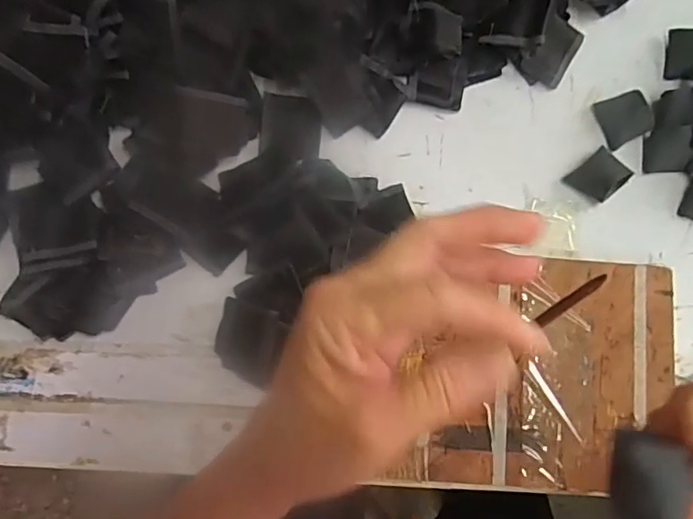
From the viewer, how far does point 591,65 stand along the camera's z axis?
489 mm

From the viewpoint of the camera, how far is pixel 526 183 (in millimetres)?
458

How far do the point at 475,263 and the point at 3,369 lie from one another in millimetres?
387

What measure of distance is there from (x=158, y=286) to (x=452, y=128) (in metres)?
0.275

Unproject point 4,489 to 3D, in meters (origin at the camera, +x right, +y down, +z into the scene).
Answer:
(-0.706, 0.482, 1.133)

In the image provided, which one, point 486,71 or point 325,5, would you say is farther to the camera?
point 486,71

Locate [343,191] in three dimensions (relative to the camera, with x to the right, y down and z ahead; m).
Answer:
(-0.001, -0.050, 0.436)

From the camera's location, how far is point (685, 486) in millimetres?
166

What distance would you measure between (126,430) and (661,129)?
1.624ft

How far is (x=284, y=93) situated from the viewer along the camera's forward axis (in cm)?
49.3

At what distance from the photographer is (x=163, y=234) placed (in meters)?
0.447

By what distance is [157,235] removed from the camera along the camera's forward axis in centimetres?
44.7

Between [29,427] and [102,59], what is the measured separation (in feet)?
0.947

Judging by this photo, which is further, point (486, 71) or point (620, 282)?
point (486, 71)

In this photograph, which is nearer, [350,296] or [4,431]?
[350,296]

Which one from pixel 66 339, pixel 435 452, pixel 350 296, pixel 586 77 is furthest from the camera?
pixel 586 77

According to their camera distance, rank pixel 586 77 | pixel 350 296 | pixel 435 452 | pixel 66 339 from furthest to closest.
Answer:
pixel 586 77, pixel 66 339, pixel 435 452, pixel 350 296

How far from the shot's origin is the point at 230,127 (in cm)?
46.3

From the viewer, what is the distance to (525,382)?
40.4 centimetres

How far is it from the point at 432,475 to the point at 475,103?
1.020 ft

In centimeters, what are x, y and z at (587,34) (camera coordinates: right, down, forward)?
(21.4, -19.6, 49.7)

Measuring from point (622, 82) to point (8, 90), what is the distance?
19.49 inches

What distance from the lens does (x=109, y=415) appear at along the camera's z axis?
1.389ft
